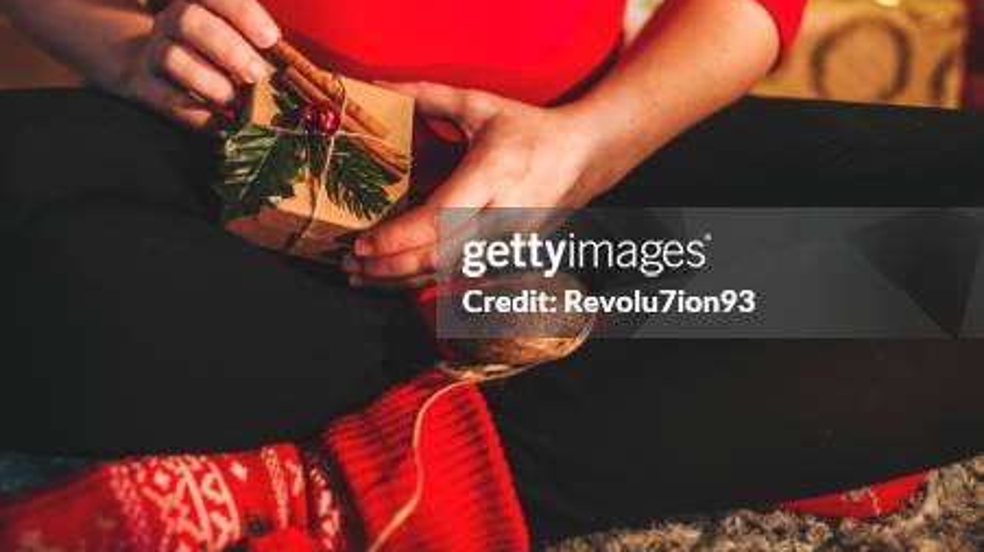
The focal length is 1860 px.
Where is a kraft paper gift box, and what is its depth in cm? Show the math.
Position in the image: (876, 46)
Opposite edges: (753, 90), (965, 38)
Size in pixels = sqrt((965 - 753)^2 + (90 - 38)^2) = 218 px
True size: about 22.8 cm
Depth = focal length * true size / size in pixels = 1860 * 22.8 / 218 = 194.5 cm
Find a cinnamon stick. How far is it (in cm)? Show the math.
Position in the image: (354, 127)
Opposite edges: (284, 68), (404, 173)
Size in pixels = sqrt((404 - 284)^2 + (173 - 68)^2) = 159 px
True size: about 8.5 cm
Depth = focal length * true size / size in pixels = 1860 * 8.5 / 159 = 99.4 cm
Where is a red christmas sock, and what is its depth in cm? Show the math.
Position in the image: (862, 498)
Opposite edges: (777, 507), (921, 487)
Size in pixels = sqrt((921 - 777)^2 + (507 - 487)^2) = 145 px
True size: about 8.4 cm
Depth = focal length * true size / size in pixels = 1860 * 8.4 / 145 = 107.8 cm
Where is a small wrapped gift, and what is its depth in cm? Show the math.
Position in the image: (315, 160)
Opposite edges: (243, 236), (378, 88)
Size in pixels = sqrt((378 - 243)^2 + (236 - 88)^2) = 200 px
True size: about 10.5 cm
Depth = focal length * true size / size in pixels = 1860 * 10.5 / 200 = 97.7 cm
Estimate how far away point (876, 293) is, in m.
1.02
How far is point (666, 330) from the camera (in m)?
1.01
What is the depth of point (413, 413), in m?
1.00
